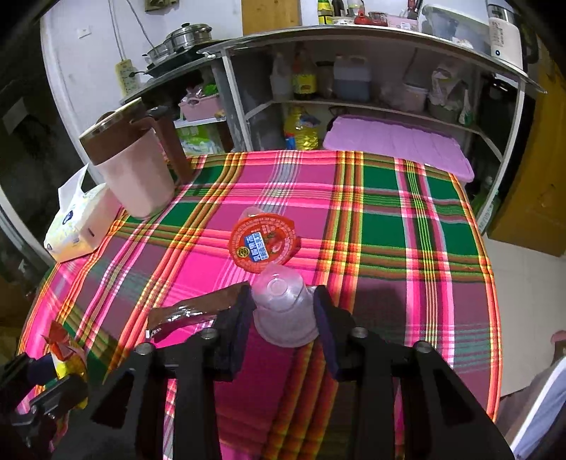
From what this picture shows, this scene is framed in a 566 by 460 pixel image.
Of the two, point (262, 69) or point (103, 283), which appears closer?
point (103, 283)

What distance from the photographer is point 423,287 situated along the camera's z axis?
0.128m

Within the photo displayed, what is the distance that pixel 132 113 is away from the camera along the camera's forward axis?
153 mm

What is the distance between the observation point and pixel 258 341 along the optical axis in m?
0.127

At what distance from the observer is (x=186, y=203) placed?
9.25 inches

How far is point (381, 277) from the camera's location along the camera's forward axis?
0.140 m

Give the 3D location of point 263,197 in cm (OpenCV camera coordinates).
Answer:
(-1.8, -4.1, 21.6)

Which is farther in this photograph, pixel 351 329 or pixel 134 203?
pixel 134 203

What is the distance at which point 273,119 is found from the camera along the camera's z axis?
100.3 cm

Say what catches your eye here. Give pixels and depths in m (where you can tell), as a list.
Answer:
- tissue pack (79, 223)
- red-lidded jelly cup (263, 242): 0.144 m
- upturned clear plastic cup (284, 308)
- brown wrapper (192, 311): 0.130 m

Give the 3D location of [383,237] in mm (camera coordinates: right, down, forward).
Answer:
(82, -1, 161)

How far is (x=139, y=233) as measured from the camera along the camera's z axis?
21.8cm

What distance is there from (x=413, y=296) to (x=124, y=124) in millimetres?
289

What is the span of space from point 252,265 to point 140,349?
0.322ft

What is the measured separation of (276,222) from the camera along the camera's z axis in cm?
13.9

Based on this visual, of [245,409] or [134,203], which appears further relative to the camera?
[134,203]

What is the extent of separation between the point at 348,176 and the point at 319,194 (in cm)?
4.1

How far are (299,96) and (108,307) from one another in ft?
3.362
